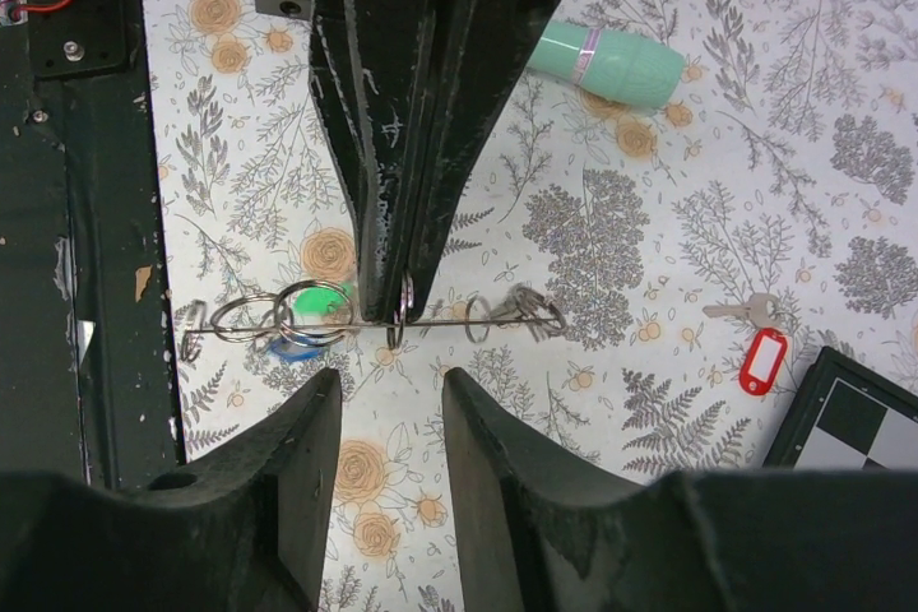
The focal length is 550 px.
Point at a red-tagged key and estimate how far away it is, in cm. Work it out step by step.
Location: (761, 364)
Edges: (749, 393), (777, 330)
Size in the image = √((777 − 749)² + (393 − 330)²) = 69 px
Actual size ≈ 4.8 cm
Distance = focal length × actual size / size in the image = 550 × 4.8 / 69 = 38.3 cm
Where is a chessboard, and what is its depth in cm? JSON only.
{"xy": [856, 423], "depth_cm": 34.6}
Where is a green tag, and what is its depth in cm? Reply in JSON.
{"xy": [319, 300], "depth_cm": 38.1}
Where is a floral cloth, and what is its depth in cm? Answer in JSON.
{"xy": [721, 198], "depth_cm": 39.5}
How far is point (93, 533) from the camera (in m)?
0.035
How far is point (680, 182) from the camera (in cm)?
39.8
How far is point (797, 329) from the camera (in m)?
0.378
